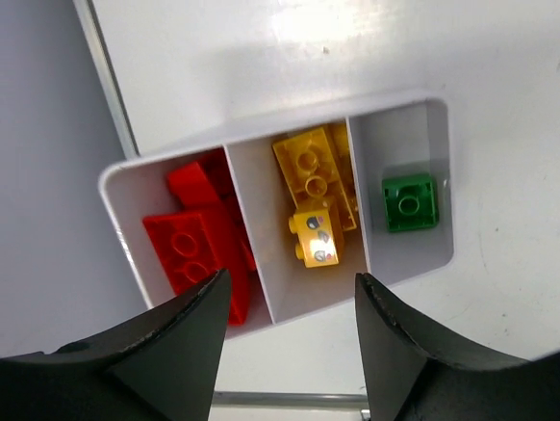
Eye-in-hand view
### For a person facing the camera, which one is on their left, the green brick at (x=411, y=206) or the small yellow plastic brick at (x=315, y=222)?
the green brick

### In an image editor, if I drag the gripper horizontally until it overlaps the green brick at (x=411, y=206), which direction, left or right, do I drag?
right

